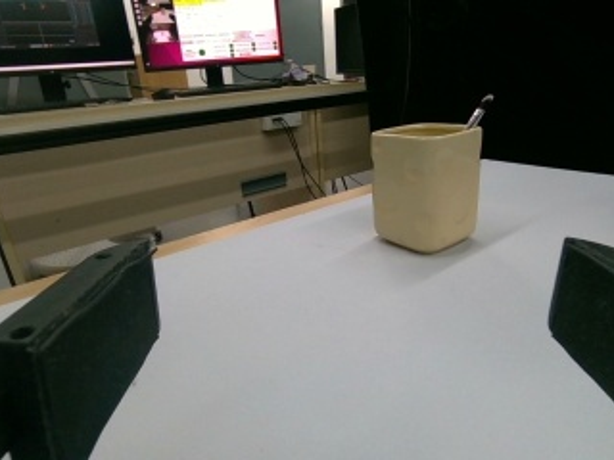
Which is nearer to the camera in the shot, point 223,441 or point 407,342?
point 223,441

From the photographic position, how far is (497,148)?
1464mm

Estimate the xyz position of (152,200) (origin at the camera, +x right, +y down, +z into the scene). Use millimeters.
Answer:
(-544, -105, 1467)

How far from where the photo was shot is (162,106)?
134.4 centimetres

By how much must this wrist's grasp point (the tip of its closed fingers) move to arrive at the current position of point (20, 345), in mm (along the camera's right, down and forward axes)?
(-48, 8, -58)

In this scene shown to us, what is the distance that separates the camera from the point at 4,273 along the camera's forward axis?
1.241 m

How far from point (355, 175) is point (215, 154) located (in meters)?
0.796

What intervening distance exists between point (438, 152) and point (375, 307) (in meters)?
0.142

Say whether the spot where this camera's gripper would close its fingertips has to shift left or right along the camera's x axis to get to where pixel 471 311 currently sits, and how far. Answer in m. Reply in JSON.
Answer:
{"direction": "right", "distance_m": 0.108}

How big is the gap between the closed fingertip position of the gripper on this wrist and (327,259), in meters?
0.288

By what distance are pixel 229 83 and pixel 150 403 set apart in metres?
1.901

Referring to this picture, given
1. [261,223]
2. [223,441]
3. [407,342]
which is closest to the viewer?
[223,441]

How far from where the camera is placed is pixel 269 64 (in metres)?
2.049

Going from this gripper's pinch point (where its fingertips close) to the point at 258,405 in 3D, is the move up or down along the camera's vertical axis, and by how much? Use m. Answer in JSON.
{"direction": "down", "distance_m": 0.089}

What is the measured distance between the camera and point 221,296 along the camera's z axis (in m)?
0.350

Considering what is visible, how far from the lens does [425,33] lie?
1.476m

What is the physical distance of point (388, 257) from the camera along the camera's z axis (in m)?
0.395

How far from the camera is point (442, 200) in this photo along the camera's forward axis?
0.366 m

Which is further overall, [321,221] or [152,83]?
[152,83]

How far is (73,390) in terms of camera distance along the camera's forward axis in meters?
0.064

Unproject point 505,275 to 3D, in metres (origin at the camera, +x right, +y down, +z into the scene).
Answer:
(0.165, 0.037, 0.344)

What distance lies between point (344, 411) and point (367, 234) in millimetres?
253

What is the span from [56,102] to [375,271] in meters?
1.614

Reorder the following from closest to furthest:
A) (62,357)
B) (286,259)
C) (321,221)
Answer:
(62,357) → (286,259) → (321,221)

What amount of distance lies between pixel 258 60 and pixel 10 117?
1.035 m

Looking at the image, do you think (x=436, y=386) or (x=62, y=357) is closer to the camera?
(x=62, y=357)

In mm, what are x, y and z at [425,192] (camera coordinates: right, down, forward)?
(103, -33, 363)
